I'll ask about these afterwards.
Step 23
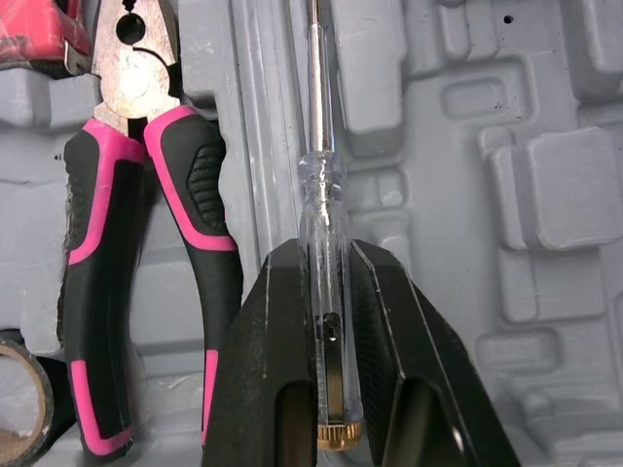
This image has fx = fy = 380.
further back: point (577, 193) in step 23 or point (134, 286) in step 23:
point (134, 286) in step 23
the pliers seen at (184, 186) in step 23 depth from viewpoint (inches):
4.4
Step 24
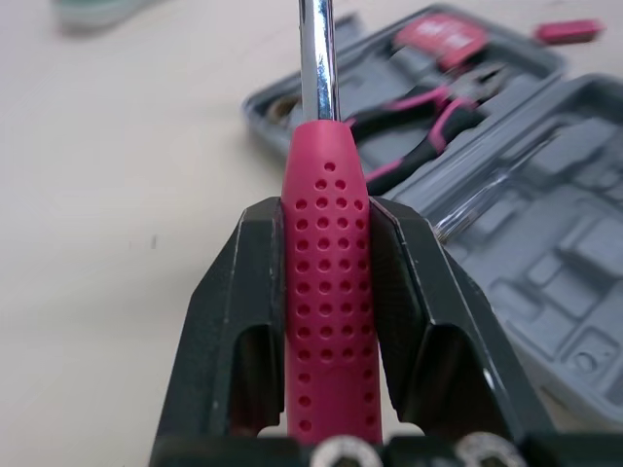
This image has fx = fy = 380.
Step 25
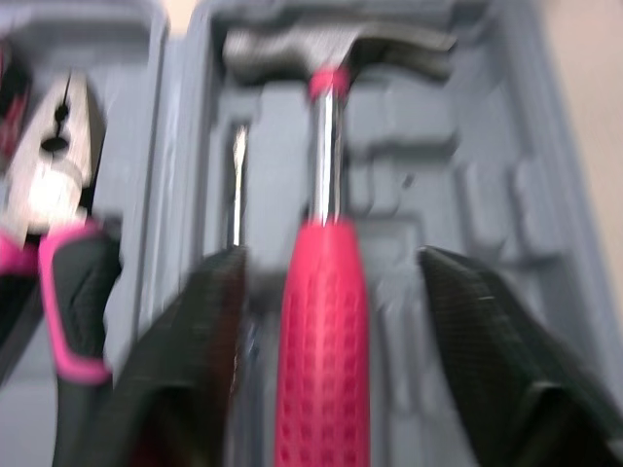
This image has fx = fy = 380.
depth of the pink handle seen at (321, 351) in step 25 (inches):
3.8
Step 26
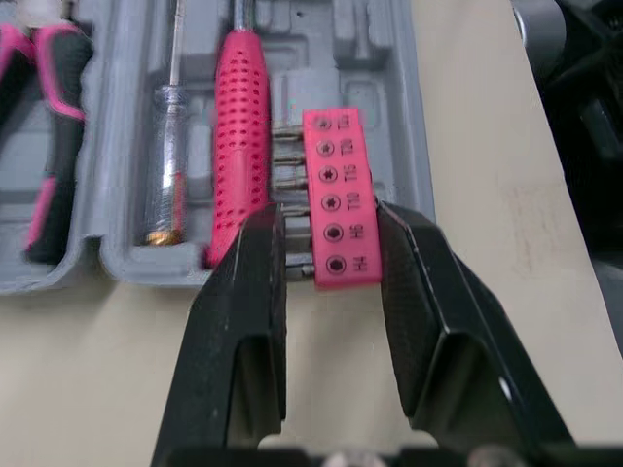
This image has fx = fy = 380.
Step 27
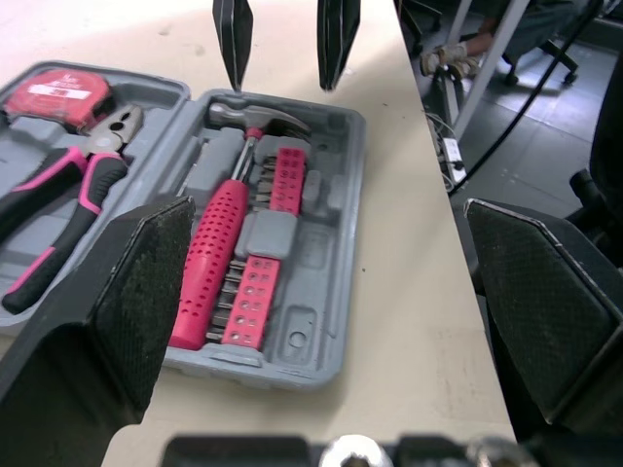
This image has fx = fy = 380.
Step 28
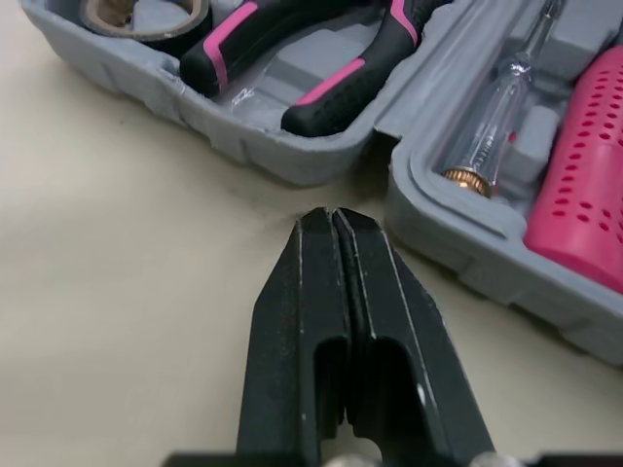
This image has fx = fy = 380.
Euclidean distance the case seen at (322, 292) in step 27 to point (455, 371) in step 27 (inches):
2.7
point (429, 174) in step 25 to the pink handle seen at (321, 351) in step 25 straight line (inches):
2.5
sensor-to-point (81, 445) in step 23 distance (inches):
4.6
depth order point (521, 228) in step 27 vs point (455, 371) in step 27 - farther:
point (455, 371) in step 27
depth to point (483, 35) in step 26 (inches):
6.9
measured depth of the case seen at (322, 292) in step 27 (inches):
7.2
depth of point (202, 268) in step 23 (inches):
4.4
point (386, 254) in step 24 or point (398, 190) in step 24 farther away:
point (398, 190) in step 24
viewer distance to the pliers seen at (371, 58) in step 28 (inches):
4.4
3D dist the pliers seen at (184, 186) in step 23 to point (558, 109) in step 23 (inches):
4.2
